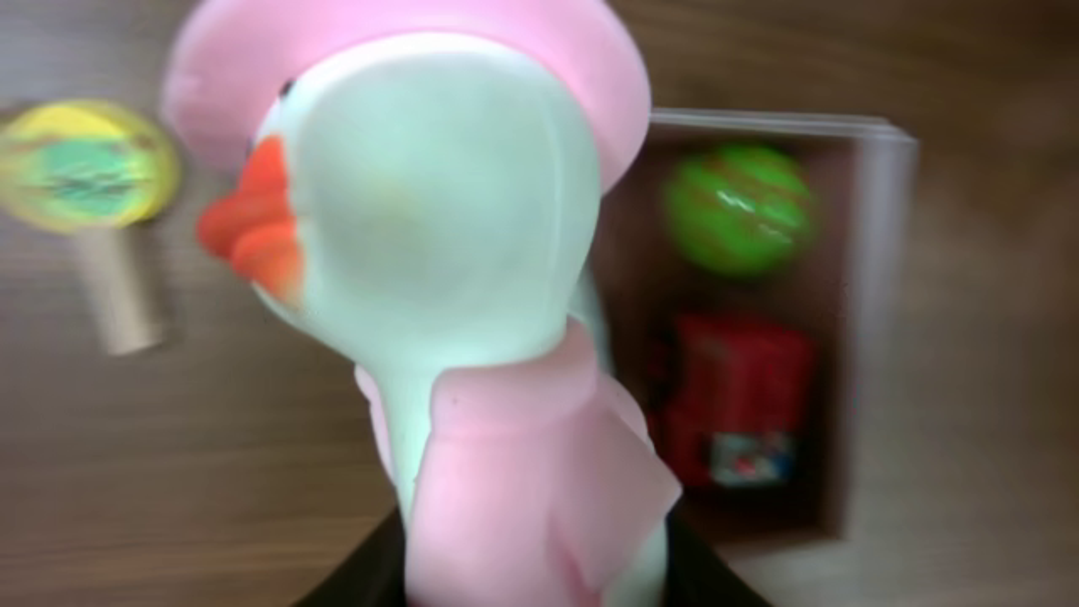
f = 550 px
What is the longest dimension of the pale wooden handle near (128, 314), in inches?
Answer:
2.1
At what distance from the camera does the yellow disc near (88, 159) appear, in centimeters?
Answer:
21.3
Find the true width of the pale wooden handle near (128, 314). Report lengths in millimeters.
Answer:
27
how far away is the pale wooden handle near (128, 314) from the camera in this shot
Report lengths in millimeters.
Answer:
229
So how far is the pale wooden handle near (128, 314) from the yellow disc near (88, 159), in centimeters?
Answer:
6.4
